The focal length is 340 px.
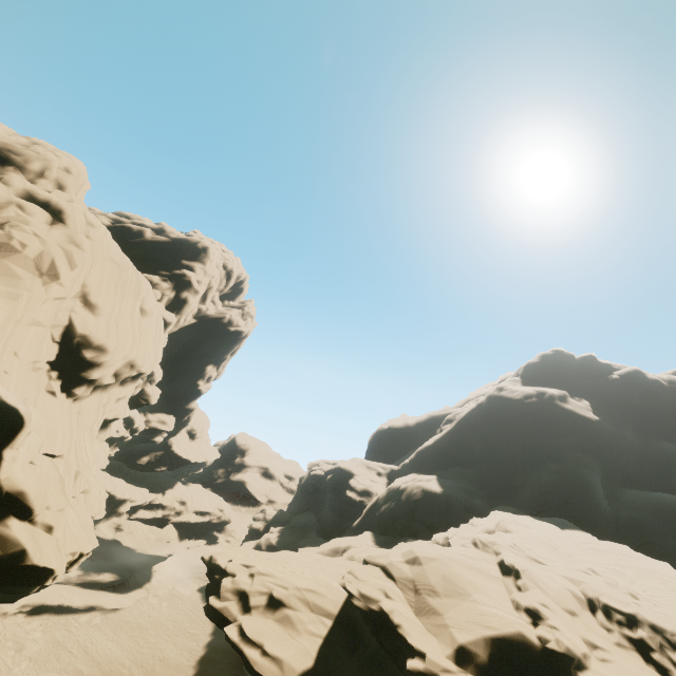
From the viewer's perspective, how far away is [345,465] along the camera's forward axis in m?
50.0

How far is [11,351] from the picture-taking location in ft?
53.1

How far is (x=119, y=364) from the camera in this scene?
23406 millimetres

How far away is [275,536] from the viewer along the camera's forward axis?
46344 mm

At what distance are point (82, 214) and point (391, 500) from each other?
4204cm

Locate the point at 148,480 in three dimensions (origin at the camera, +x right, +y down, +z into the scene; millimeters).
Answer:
(-32324, 24221, 57625)

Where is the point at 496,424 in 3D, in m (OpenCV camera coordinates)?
(22.52, 12.19, 47.88)

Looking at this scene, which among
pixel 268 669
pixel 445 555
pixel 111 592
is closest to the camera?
pixel 268 669

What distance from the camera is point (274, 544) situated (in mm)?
44469

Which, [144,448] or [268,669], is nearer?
[268,669]

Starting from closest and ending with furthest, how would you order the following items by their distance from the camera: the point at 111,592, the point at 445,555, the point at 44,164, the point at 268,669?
the point at 268,669 < the point at 445,555 < the point at 44,164 < the point at 111,592

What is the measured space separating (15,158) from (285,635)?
37782 millimetres

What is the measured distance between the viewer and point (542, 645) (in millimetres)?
12500

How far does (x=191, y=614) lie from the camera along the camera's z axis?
37156 millimetres

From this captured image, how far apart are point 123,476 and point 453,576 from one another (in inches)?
2242

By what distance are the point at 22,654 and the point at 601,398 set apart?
2853 inches

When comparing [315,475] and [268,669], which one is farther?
[315,475]

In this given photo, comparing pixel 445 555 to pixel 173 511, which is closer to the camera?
pixel 445 555

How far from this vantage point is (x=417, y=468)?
5038 cm

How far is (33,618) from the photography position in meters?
31.1

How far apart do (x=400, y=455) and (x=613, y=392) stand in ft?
127

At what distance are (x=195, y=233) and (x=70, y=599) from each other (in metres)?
46.0

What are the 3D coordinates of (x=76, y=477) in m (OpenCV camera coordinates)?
(-14.66, 7.85, 18.95)
